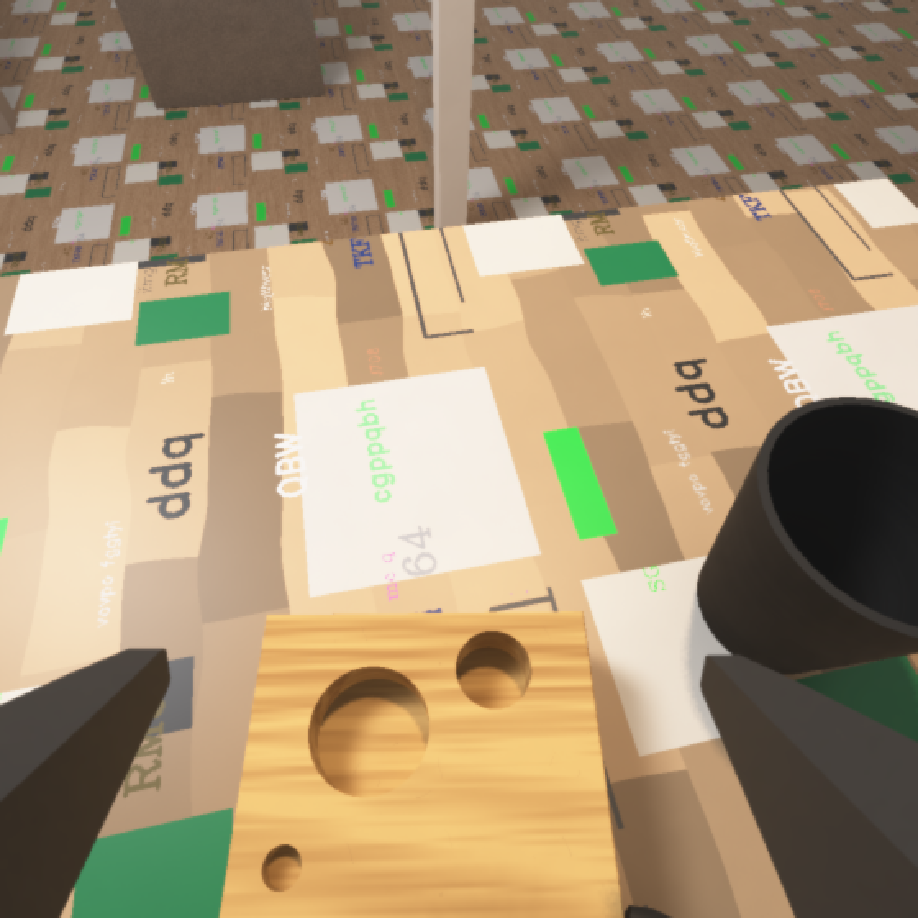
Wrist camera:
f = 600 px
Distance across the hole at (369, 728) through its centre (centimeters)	3.7 centimetres
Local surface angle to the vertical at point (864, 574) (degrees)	8 deg
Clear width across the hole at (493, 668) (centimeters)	2.4 centimetres
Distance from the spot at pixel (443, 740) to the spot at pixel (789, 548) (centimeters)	11.3 centimetres
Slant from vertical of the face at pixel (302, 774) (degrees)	90 deg
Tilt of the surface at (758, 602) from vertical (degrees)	8 deg
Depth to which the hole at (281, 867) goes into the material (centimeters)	0.7 centimetres
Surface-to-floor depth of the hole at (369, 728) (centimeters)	1.7 centimetres
